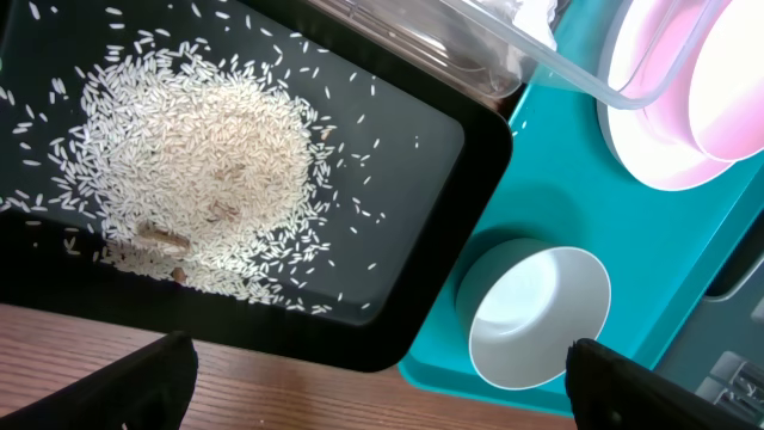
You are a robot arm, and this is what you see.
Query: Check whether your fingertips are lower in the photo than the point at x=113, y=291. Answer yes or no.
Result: yes
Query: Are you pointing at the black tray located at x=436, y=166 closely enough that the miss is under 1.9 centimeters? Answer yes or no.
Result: no
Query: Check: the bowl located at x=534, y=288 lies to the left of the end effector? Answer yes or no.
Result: no
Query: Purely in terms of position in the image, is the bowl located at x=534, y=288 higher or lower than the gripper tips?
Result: higher
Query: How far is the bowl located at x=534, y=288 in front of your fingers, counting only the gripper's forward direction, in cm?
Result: 19.6
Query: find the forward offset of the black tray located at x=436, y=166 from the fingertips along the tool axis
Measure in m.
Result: 0.185
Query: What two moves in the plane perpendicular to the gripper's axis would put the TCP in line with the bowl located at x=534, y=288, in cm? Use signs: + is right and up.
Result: 12.7, -12.6
